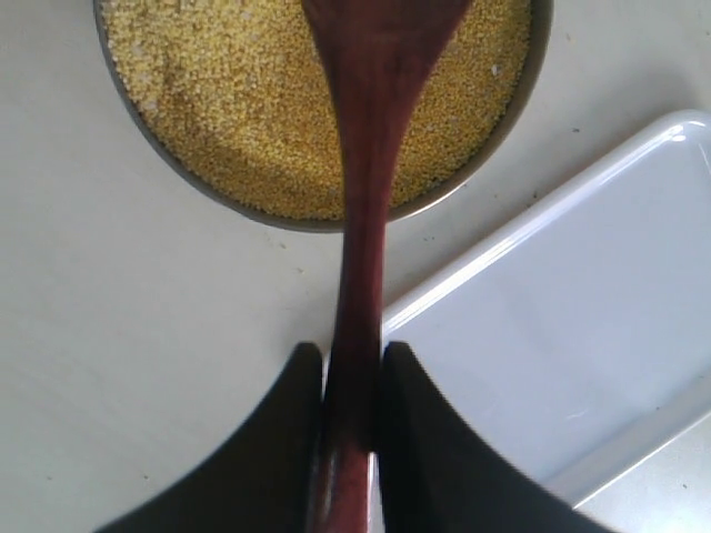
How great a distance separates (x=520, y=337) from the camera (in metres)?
0.32

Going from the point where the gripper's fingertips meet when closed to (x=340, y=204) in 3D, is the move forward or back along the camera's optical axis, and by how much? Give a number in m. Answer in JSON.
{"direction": "forward", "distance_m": 0.091}

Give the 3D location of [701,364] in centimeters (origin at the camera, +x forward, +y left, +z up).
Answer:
(35.5, -22.3, -7.8)

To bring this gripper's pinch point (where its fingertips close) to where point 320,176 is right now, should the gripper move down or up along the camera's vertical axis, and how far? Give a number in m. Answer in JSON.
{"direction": "up", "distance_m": 0.057}

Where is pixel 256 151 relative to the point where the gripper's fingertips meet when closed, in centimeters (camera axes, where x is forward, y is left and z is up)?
(7.7, 3.5, 6.5)

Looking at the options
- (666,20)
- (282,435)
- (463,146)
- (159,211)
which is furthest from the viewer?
(666,20)

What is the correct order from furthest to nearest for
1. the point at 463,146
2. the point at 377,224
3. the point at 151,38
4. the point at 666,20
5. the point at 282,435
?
the point at 666,20
the point at 463,146
the point at 151,38
the point at 377,224
the point at 282,435

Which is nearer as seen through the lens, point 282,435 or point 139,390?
point 282,435

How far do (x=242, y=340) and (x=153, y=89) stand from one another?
0.14 m

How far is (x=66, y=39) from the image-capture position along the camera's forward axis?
0.747 ft

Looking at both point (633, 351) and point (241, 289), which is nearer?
point (241, 289)

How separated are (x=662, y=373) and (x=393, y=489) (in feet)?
1.05

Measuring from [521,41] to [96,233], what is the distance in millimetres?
199

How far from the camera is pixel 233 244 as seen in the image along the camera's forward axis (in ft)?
0.88

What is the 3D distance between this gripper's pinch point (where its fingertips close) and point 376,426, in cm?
1.5

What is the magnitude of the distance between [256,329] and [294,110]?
0.13 metres

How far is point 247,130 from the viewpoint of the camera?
0.20 metres

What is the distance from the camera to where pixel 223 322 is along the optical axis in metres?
0.28

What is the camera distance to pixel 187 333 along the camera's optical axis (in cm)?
27.7

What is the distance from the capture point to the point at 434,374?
0.32 metres

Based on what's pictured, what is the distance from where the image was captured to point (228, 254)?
0.27 metres

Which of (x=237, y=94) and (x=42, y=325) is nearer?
(x=237, y=94)

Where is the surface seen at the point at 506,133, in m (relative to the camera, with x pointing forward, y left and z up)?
(0.202, -0.056, 0.041)

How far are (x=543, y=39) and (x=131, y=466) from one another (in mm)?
283

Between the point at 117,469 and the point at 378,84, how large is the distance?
0.889 feet

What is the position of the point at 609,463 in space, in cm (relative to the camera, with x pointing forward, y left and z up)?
(35.9, -16.5, -14.3)

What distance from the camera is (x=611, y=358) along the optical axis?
1.109ft
